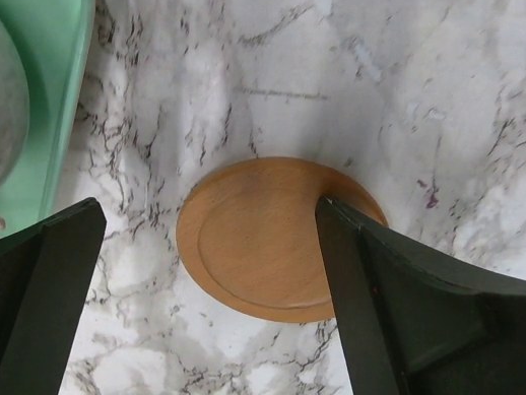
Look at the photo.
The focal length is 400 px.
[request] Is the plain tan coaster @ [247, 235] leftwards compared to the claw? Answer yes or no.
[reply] No
